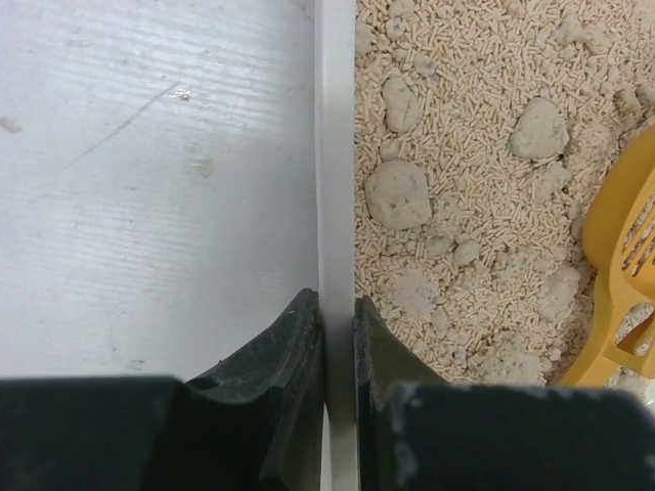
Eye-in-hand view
Which of these two is further from the camera: the point at (249, 438), the point at (385, 166)?
1: the point at (249, 438)
2: the point at (385, 166)
=> 2: the point at (385, 166)
Please report the distance between the lens and the point at (126, 241).
1: 21 cm
2: 12 cm
=> 1: 21 cm
Checking: how far is the point at (561, 276) from my camera right now?
1: 22 cm
2: 36 cm
3: 13 cm
4: 60 cm
=> 1: 22 cm
Could you estimate how far the point at (546, 182) is from the camera?
1: 40 cm
2: 21 cm
=> 2: 21 cm
depth of the point at (415, 213)
1: 61 cm
2: 20 cm
3: 11 cm
4: 35 cm
=> 2: 20 cm
The point at (503, 307) — depth?
1: 37 cm
2: 22 cm
3: 63 cm
=> 2: 22 cm
